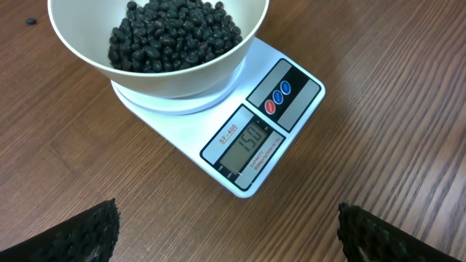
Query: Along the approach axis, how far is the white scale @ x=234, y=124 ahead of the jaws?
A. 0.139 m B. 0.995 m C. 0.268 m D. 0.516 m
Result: A
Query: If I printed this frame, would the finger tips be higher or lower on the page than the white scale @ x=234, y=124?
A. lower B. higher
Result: A
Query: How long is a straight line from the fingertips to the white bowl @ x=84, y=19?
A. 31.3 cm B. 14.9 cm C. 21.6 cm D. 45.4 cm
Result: C
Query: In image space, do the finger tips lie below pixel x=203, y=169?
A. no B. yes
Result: B
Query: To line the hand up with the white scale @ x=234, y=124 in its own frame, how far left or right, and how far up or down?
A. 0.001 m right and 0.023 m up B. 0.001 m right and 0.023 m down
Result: B
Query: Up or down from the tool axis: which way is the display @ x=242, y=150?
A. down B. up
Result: A
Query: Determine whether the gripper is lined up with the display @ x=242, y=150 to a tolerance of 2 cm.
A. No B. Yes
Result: A
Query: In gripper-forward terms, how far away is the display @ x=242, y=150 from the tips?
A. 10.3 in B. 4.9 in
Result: B
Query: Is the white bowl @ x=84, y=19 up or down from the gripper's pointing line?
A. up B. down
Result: A
